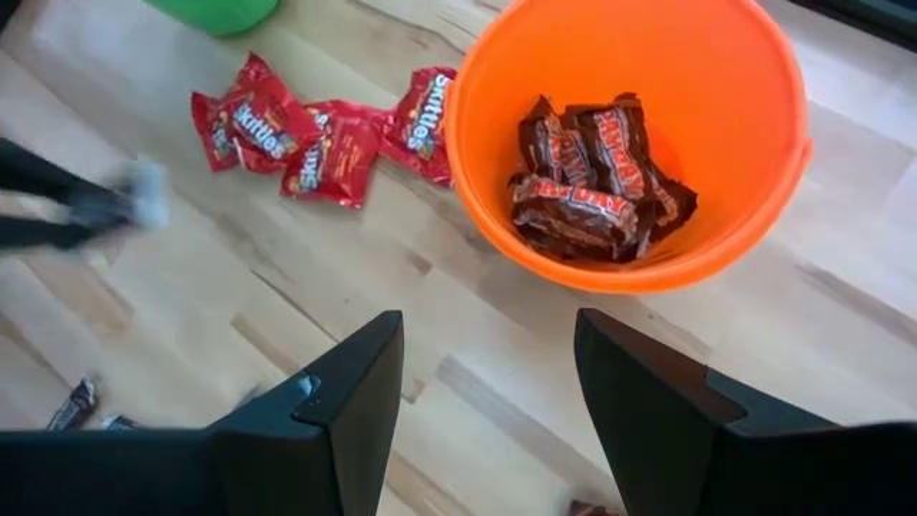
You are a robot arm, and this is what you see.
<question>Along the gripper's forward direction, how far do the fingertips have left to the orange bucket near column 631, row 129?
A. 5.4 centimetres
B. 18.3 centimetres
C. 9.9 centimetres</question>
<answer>B</answer>
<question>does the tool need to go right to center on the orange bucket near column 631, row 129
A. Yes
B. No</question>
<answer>A</answer>
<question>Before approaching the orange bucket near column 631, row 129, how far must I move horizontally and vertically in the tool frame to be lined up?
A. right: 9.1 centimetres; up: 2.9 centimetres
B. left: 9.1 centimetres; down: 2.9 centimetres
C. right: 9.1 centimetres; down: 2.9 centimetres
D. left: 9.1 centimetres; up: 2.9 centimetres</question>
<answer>A</answer>
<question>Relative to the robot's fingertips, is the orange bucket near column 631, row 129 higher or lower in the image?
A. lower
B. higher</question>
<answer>B</answer>
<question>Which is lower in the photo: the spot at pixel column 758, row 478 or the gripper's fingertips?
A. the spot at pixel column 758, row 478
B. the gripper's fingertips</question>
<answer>A</answer>
